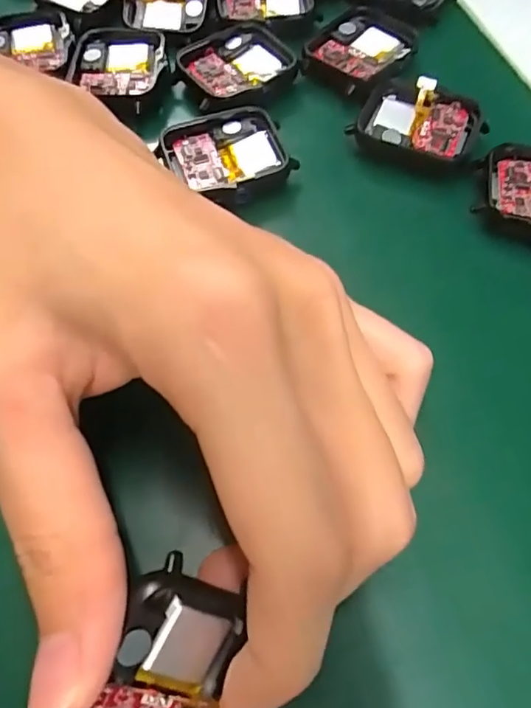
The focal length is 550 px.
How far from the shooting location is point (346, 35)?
0.764ft

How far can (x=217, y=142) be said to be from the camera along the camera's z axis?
205 mm

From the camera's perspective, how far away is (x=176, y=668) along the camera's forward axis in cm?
11.8

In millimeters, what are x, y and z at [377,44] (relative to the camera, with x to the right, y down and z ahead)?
(47, -130, 230)

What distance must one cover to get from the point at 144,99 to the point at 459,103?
0.12 m

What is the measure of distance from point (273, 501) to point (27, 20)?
0.24 metres

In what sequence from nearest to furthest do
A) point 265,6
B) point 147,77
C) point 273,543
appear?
point 273,543 < point 147,77 < point 265,6

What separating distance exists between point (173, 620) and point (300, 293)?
7.3cm

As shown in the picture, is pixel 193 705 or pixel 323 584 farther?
pixel 193 705

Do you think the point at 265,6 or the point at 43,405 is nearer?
the point at 43,405

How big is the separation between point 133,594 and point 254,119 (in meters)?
0.17

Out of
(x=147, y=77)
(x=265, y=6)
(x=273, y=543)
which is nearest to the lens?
(x=273, y=543)

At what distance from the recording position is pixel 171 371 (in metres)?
0.10

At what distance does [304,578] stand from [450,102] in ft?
0.62

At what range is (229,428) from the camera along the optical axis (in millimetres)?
94

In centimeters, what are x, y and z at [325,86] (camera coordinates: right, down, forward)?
(2.4, -10.8, 22.3)

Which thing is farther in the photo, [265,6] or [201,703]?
[265,6]

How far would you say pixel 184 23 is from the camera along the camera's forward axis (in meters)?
0.24

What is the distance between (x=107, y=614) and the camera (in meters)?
0.10

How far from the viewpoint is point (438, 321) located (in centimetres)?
23.0

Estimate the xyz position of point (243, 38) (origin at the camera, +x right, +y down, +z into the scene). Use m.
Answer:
(-0.009, -0.131, 0.228)

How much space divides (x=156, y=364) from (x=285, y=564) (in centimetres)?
4.1

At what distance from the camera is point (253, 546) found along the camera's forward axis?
0.304ft
